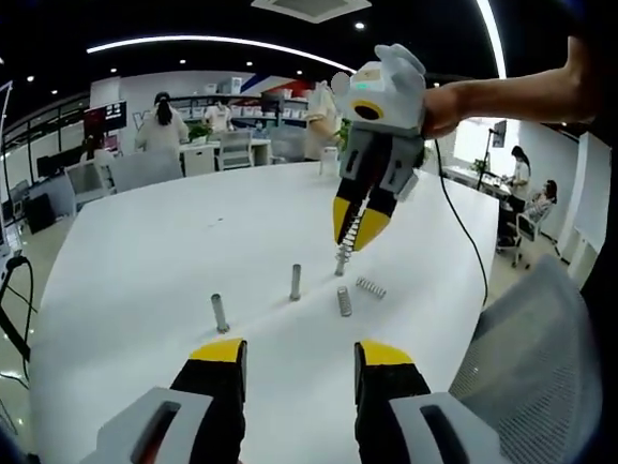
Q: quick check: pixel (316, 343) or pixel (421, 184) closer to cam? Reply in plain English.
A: Measured from the camera, the closer of pixel (316, 343) and pixel (421, 184) is pixel (316, 343).
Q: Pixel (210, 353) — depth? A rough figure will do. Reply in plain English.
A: Along the camera's viewing axis, pixel (210, 353) is 83mm out.
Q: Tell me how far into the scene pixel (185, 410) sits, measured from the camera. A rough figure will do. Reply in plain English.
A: As far as I can tell, pixel (185, 410) is 44mm from the camera.
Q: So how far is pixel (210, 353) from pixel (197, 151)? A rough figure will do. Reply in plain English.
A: The segment joining pixel (210, 353) and pixel (197, 151) has a length of 3051mm.
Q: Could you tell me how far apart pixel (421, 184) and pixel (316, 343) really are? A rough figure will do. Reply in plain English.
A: The 3D distance between pixel (421, 184) and pixel (316, 343) comes to 1241mm.
